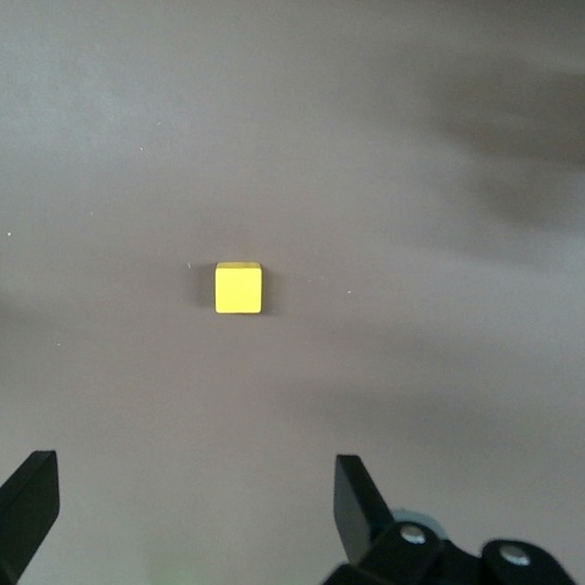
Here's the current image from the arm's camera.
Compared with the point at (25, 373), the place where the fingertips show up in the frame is lower.
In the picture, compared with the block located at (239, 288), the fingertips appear lower.
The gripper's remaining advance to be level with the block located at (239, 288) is 35.7 cm.
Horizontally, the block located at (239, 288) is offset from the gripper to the right.
